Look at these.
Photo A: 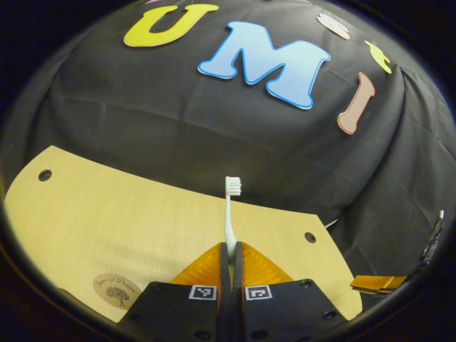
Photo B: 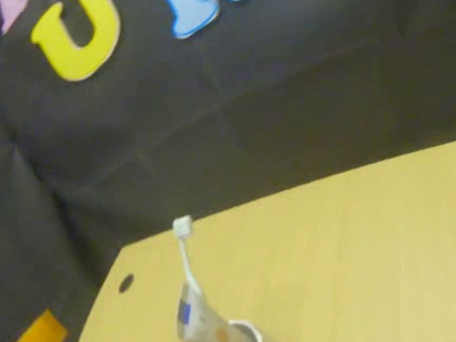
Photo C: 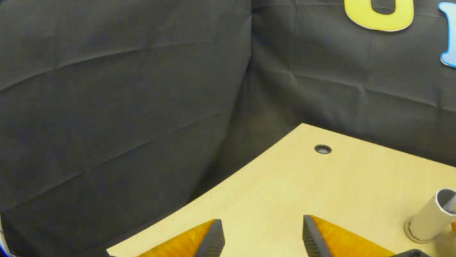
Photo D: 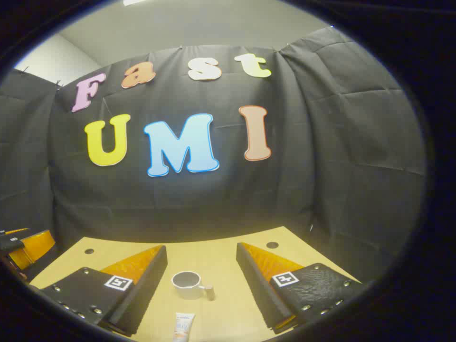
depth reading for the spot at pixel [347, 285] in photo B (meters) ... 0.319
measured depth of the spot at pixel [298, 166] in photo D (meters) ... 0.832
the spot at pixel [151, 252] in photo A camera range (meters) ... 0.262
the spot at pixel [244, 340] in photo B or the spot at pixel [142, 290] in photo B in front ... spot at pixel [244, 340] in photo B
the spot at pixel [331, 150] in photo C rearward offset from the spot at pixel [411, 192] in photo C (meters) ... 0.267
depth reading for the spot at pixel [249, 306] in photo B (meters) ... 0.392
